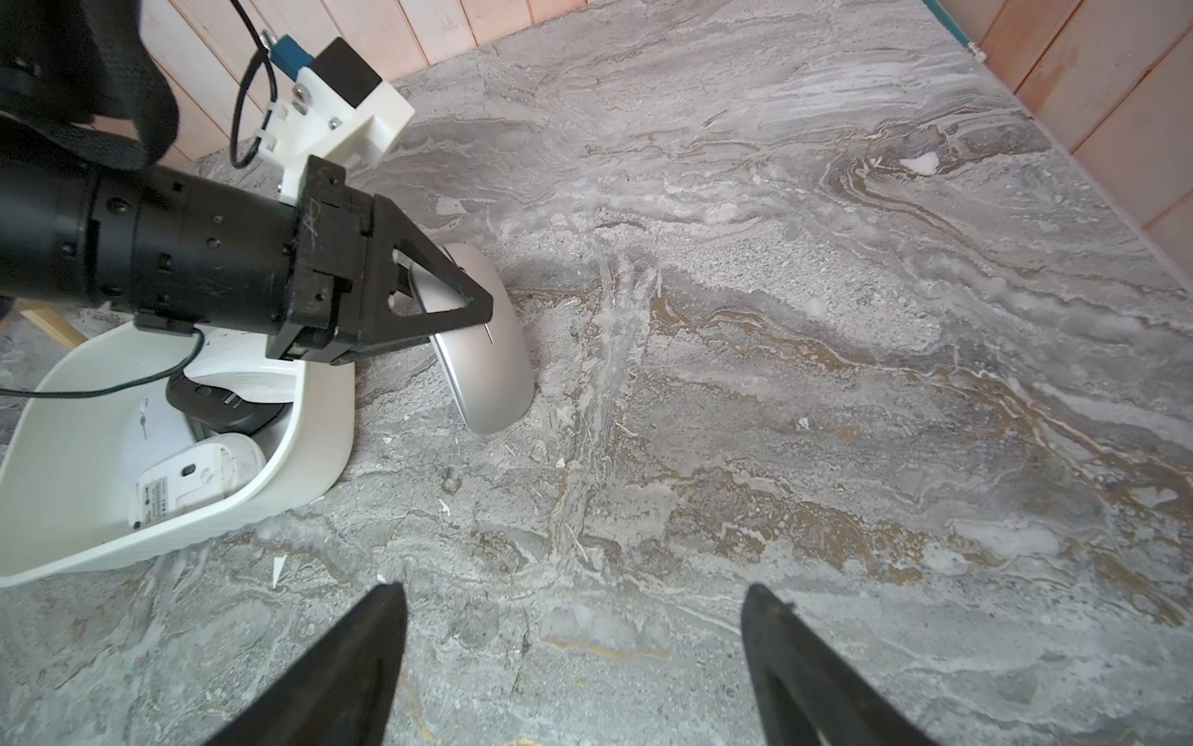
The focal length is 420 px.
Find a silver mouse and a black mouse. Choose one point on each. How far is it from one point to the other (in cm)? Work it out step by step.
Silver mouse: pixel (485, 372), depth: about 25.3 cm
Black mouse: pixel (226, 404), depth: about 31.7 cm
Offset across the image: about 21.1 cm
Depth offset = 31.7 - 25.3 = 6.4 cm
Total distance = sqrt(offset across the image^2 + depth offset^2) = sqrt(21.1^2 + 6.4^2) = 22.0 cm
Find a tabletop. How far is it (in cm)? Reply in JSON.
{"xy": [807, 309], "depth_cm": 26.6}
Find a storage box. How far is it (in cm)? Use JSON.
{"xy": [194, 529], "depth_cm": 26.6}
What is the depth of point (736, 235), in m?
0.299
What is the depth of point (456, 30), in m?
0.464
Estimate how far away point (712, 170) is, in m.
0.328
